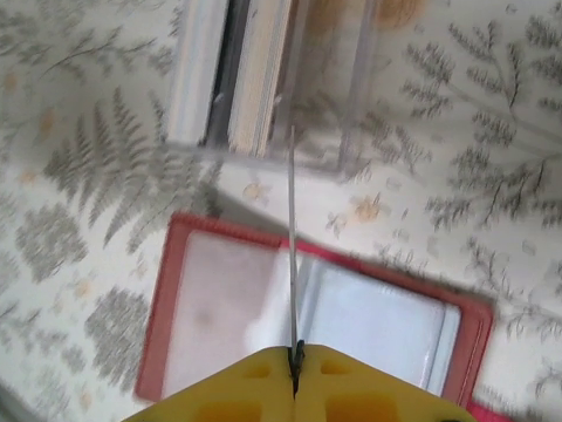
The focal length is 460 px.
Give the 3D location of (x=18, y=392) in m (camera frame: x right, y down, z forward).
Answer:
(-0.190, 0.130, 0.334)

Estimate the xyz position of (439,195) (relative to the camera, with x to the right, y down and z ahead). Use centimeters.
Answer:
(6.9, -0.7, 19.7)

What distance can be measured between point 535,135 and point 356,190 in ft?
0.26

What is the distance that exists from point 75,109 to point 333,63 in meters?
0.19

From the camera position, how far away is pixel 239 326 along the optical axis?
0.23 metres

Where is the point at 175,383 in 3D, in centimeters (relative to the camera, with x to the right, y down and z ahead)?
(-5.7, 9.3, 25.1)

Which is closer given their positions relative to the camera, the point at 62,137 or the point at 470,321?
the point at 470,321

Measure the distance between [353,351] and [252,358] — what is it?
14.0cm

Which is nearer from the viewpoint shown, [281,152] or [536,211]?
[536,211]

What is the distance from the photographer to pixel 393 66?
0.21m

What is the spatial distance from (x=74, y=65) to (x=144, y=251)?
0.469 feet

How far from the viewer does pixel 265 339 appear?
228 millimetres

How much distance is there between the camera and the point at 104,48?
0.978 feet

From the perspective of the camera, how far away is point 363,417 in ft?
0.24

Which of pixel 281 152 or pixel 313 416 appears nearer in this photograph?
pixel 313 416

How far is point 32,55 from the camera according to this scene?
0.34m

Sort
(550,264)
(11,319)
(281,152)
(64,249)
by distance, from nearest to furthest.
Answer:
(550,264) → (281,152) → (64,249) → (11,319)

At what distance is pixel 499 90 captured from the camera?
0.610 feet

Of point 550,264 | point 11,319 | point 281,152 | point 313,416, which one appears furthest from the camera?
point 11,319

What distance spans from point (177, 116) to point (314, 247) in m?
0.09

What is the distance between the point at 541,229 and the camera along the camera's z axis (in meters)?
0.18

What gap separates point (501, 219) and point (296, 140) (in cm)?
10.2

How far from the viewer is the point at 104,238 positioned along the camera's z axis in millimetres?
294
